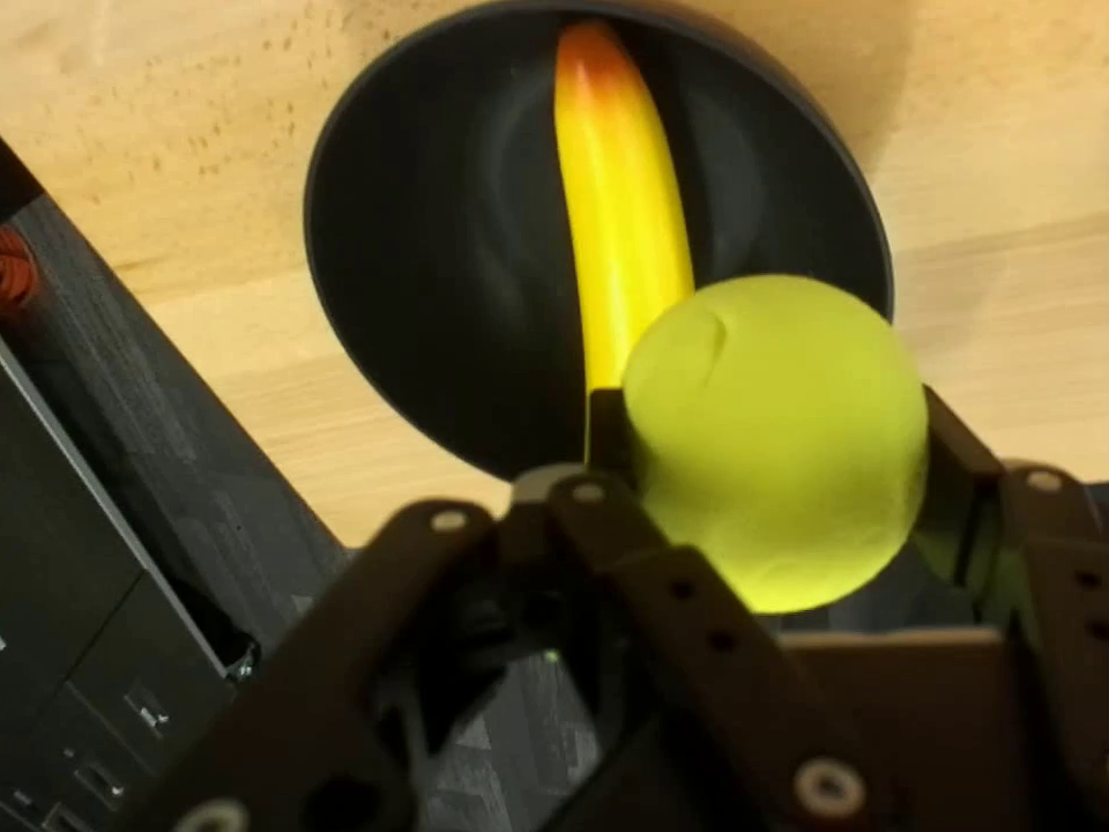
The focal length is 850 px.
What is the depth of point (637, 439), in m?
0.145
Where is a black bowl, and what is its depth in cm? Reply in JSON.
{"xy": [443, 267], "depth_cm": 28.9}
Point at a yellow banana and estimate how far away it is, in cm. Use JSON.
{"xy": [623, 220], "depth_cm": 23.9}
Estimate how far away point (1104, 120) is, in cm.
24.6
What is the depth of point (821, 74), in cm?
25.7
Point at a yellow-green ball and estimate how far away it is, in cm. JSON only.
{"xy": [780, 510], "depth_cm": 13.8}
